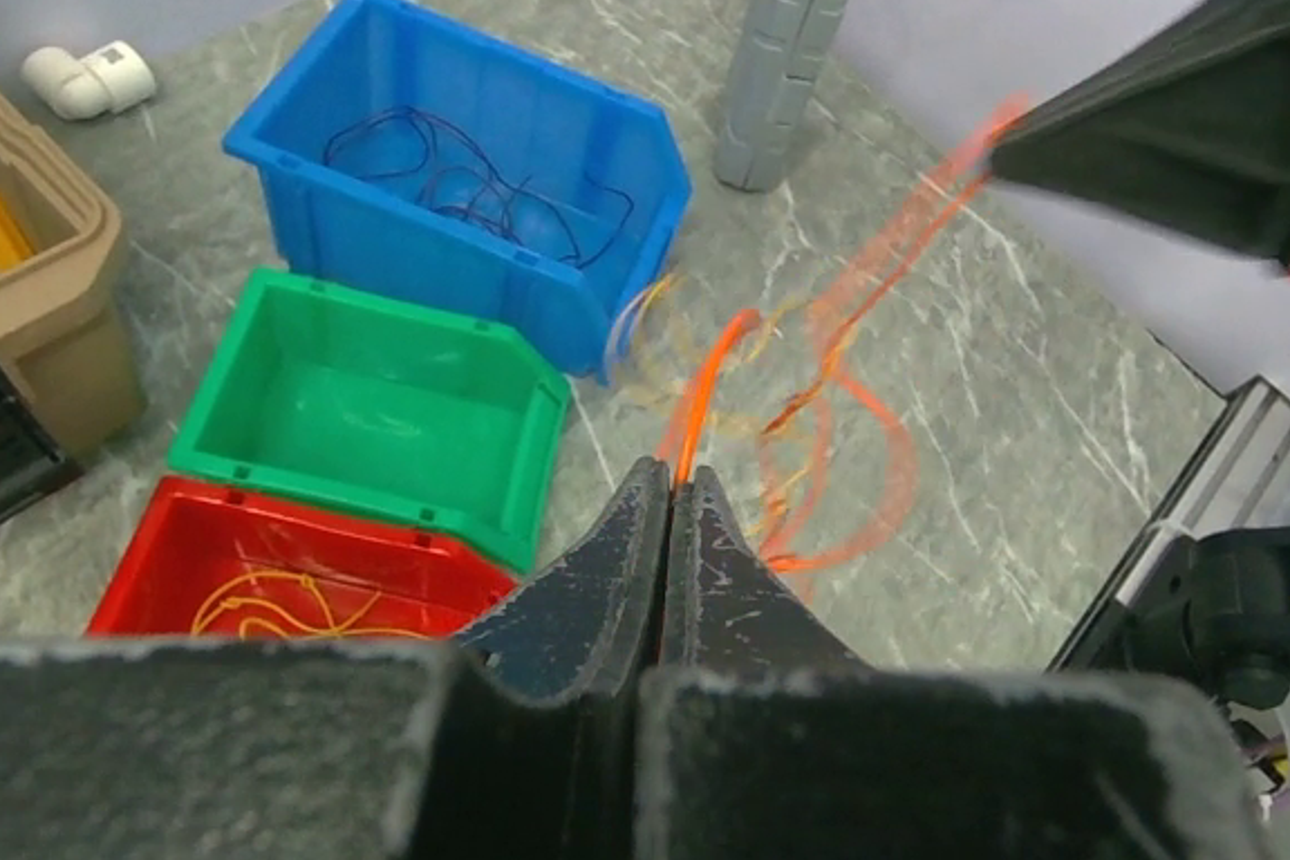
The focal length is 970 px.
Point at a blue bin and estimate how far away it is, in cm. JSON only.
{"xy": [475, 182], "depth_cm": 66.7}
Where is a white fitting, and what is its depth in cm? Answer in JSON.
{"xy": [92, 83], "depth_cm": 59.9}
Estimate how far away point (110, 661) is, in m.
0.034
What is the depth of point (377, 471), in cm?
55.4
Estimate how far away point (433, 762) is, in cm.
3.6
